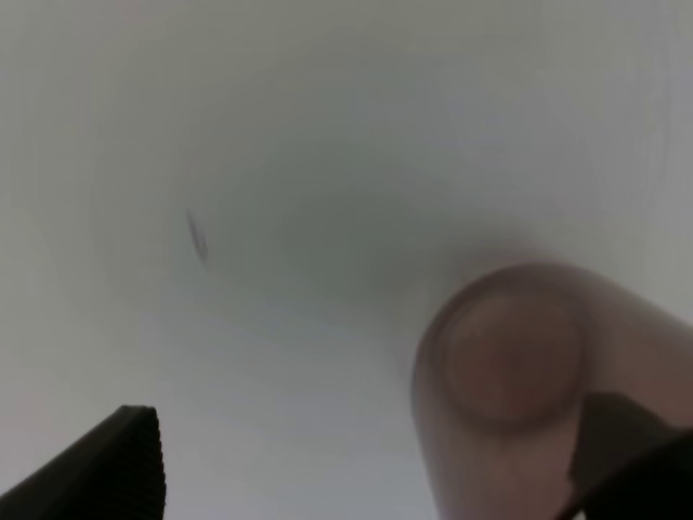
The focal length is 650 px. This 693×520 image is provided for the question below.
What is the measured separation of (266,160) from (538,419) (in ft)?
0.321

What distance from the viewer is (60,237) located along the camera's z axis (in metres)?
0.160

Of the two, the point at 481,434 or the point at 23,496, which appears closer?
the point at 23,496

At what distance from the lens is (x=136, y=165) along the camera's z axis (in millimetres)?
157

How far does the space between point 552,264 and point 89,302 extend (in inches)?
4.60

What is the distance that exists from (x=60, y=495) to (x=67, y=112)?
9.6cm

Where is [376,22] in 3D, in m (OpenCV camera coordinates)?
(0.005, -0.056, 0.152)

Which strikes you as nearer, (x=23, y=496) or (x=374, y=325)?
(x=23, y=496)

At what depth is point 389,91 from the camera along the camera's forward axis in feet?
0.511

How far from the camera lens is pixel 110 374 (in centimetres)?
16.9

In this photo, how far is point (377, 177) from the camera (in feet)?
0.527

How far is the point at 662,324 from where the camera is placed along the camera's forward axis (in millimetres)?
174

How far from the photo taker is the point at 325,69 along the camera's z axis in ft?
0.505

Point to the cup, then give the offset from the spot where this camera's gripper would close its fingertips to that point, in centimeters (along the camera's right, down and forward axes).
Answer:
(509, 369), offset (3.8, -0.2, 5.0)

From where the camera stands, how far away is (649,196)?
165 millimetres

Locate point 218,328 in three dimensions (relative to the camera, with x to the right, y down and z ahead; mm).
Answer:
(-34, 17, 168)

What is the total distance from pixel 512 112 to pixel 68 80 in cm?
10.4

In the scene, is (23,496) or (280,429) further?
(280,429)
